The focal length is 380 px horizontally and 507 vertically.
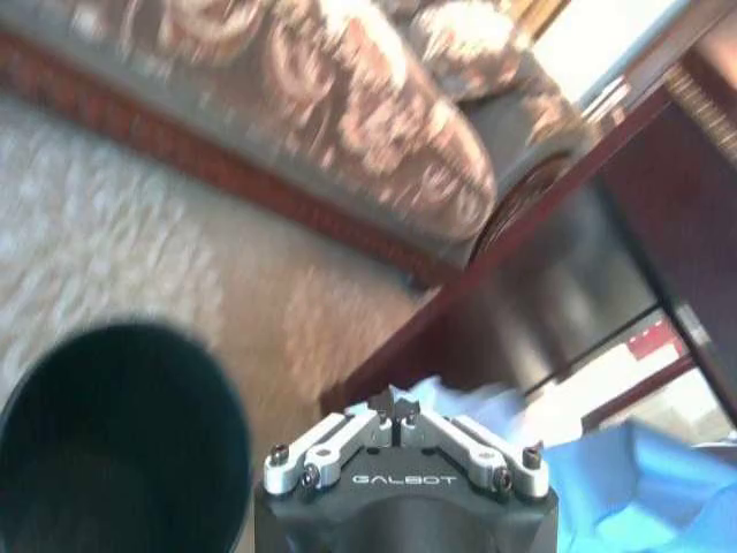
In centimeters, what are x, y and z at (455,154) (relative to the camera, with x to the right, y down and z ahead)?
(20.8, -24.1, 96.3)

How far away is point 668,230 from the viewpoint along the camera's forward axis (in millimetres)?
521

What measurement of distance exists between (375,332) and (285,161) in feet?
1.586

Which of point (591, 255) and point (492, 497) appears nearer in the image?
point (492, 497)

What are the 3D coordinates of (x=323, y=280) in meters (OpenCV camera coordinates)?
(-0.147, 0.001, 1.071)

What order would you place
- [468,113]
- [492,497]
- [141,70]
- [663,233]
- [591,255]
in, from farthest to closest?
[468,113], [591,255], [141,70], [663,233], [492,497]

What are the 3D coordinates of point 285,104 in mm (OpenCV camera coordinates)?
(-157, -231, 654)

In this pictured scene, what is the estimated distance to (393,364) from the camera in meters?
0.779

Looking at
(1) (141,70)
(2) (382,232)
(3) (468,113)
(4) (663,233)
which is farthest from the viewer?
(3) (468,113)

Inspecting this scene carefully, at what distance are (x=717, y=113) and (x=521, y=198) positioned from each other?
77.1 cm

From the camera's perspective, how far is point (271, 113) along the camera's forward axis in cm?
65.2

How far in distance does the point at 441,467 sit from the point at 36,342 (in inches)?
25.64

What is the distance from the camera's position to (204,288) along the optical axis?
2.562 ft

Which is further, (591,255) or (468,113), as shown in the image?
(468,113)

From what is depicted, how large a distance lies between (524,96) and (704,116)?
2.416 ft

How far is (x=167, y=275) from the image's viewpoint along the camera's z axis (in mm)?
733

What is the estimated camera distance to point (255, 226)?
3.195ft

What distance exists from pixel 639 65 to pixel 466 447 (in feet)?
8.490

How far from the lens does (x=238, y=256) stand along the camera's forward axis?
888 mm

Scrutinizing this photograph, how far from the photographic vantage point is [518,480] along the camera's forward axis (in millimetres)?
128

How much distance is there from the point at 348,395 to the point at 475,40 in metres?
0.913

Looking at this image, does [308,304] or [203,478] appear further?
[308,304]

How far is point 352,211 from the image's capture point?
104.1cm
